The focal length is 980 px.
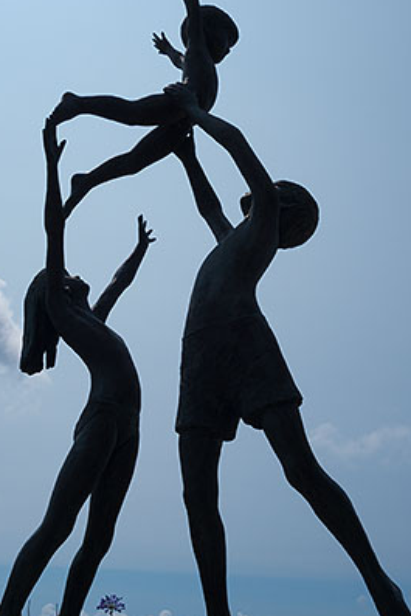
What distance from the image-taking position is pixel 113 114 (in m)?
4.72

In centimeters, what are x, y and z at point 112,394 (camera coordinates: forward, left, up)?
(427, 41, -38)

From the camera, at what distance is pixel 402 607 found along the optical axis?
3.85 m

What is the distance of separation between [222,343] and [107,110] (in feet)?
4.39

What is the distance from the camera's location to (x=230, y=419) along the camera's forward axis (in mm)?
4217

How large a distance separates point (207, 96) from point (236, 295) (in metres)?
1.15

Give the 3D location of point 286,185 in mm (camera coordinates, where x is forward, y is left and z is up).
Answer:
(4609, -375, 570)

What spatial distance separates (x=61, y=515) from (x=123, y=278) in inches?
52.0

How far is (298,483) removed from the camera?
3932 millimetres

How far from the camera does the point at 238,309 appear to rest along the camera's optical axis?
418cm

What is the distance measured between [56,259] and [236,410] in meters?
1.08

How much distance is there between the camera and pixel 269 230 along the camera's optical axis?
427 centimetres

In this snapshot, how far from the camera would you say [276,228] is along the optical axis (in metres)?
4.30

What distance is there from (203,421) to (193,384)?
6.6 inches

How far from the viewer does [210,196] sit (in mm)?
4877

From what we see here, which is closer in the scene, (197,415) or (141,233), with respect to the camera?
(197,415)

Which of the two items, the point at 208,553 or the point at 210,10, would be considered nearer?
the point at 208,553

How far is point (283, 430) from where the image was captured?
3.97 m

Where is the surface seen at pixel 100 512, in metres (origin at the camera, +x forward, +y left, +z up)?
(4.36, 0.47, -0.92)

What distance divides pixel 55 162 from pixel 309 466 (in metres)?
1.81
